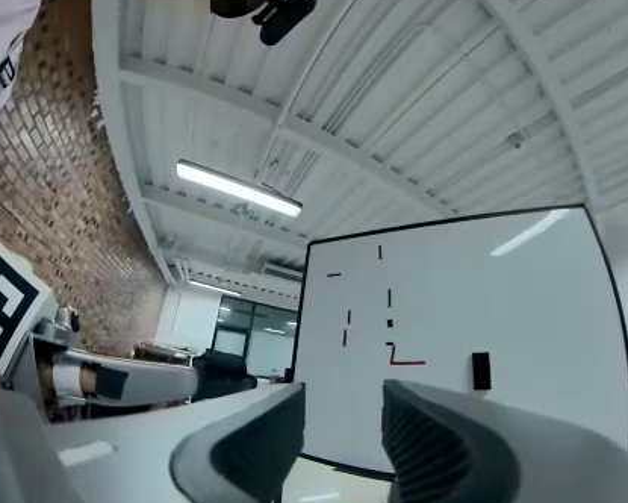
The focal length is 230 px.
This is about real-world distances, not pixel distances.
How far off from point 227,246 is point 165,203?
4.457ft

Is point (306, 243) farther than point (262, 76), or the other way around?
point (306, 243)

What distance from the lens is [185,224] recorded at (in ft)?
11.514

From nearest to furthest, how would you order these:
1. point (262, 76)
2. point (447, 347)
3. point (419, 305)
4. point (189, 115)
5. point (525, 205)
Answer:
point (447, 347) < point (419, 305) < point (262, 76) < point (189, 115) < point (525, 205)

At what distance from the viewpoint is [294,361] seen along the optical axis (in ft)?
2.832

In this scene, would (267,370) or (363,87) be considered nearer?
(363,87)

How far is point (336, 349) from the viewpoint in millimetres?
796

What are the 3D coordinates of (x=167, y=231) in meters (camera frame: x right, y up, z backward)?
(-2.575, 0.380, -3.723)

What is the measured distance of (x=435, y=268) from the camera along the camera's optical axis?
0.740m

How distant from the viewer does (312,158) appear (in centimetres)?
214.8

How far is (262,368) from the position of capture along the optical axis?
169.95 inches

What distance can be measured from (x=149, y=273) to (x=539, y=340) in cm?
471.3

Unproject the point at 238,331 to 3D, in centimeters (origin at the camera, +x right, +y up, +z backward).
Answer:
(-155.3, -158.3, -439.6)

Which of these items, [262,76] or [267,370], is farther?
[267,370]

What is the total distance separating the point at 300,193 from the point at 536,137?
8.041 feet

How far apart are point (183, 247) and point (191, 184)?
1.690m

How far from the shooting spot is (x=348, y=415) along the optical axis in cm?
65.5

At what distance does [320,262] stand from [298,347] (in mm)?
376

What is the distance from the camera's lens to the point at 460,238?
0.738 metres

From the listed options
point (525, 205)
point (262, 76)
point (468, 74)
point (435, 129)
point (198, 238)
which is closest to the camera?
point (468, 74)

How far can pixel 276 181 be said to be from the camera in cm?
247.2

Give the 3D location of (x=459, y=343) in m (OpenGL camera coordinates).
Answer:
(0.447, -0.283, -0.588)

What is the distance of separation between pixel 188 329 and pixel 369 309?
457.8cm
